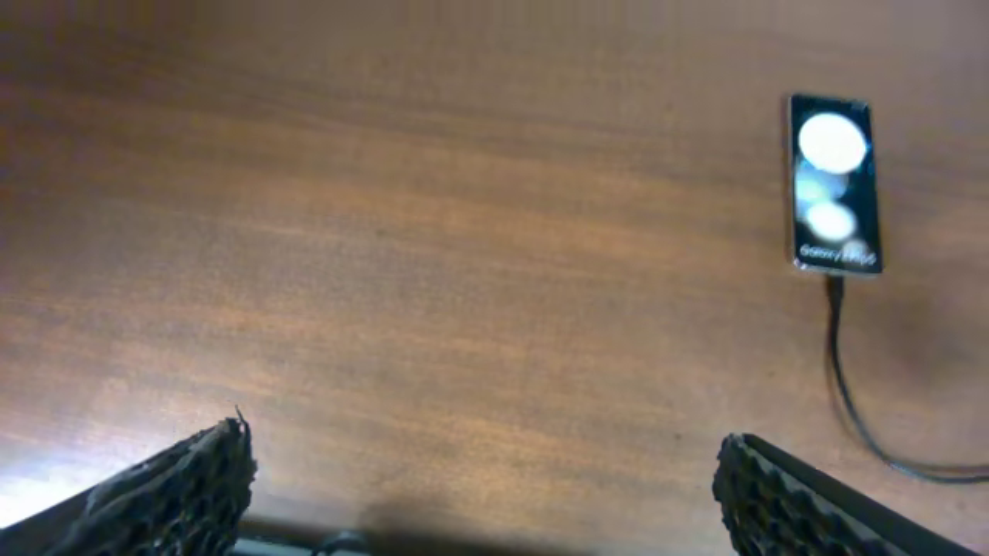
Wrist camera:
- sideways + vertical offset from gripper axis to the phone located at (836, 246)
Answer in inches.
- 11.0 in to the right, then 3.3 in down
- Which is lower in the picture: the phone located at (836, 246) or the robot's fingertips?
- the robot's fingertips
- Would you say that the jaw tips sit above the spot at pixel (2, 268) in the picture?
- no
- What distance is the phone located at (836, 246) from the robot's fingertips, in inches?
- 16.8 in
